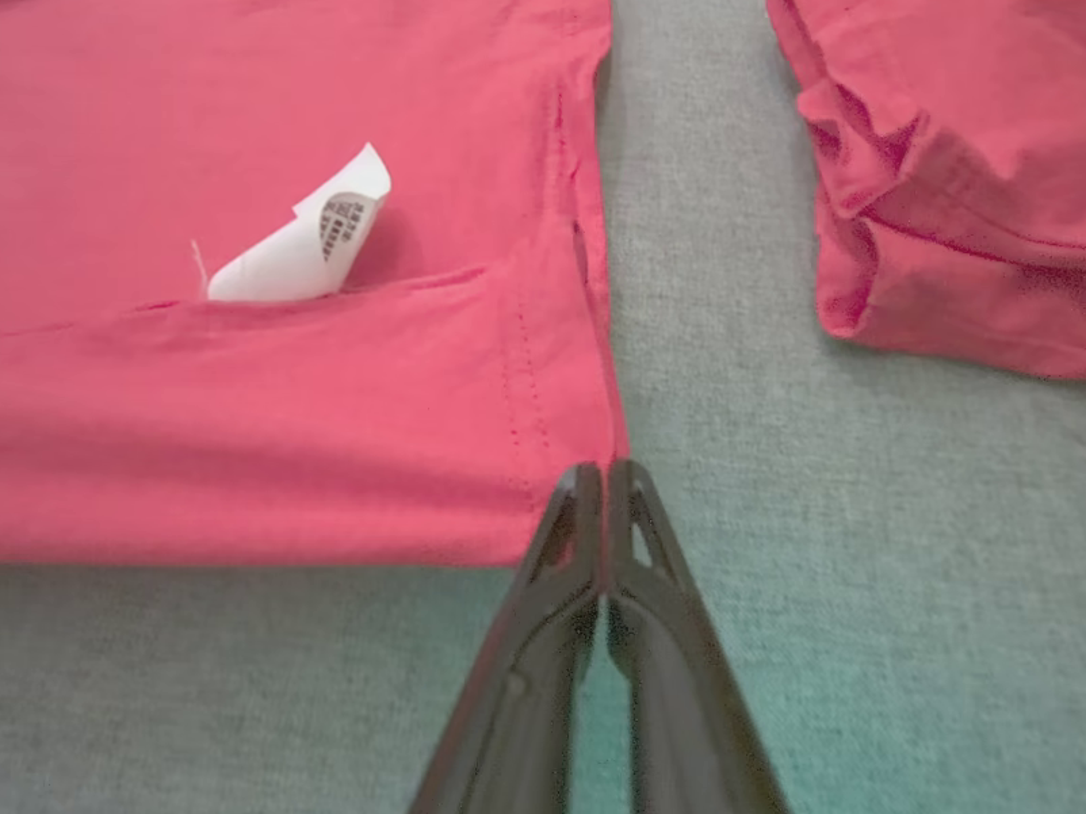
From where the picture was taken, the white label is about 145 millimeters away.
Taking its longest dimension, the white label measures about 40 millimeters.
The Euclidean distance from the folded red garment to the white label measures 175 millimeters.
